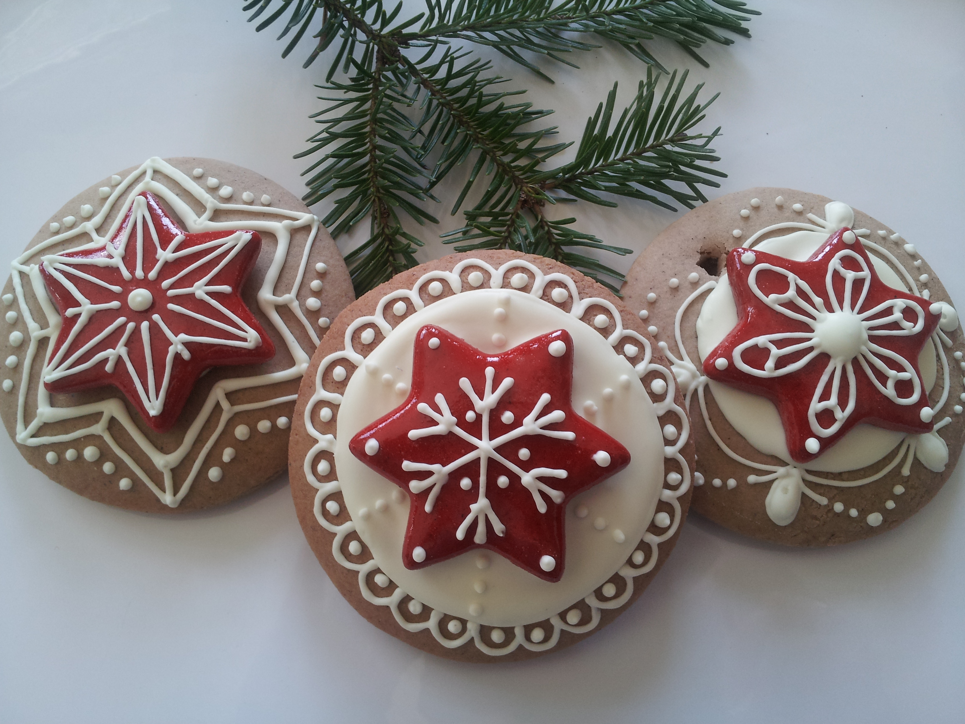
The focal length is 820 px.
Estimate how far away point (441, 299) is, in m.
0.19
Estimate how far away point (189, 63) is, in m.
0.24
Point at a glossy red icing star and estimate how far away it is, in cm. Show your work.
Position in the image: (488, 450)
Endpoints: (444, 330), (533, 573)
Size in the image = √((533 − 444)² + (573 − 330)²) = 259 px
Real size ≈ 5.3 cm
Depth = focal length × real size / size in the image = 820 × 5.3 / 259 = 16.8 cm
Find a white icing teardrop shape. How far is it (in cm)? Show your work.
Position in the image: (785, 496)
Endpoints: (777, 523), (792, 466)
Size in the image = √((792 − 777)² + (523 − 466)²) = 59 px
Real size ≈ 1.4 cm
Depth = focal length × real size / size in the image = 820 × 1.4 / 59 = 19.5 cm
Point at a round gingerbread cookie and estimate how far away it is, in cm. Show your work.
Position in the image: (489, 457)
Endpoints: (449, 257), (530, 657)
Size in the image = √((530 − 449)² + (657 − 257)²) = 408 px
Real size ≈ 8.9 cm
Depth = focal length × real size / size in the image = 820 × 8.9 / 408 = 17.9 cm
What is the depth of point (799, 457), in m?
0.19
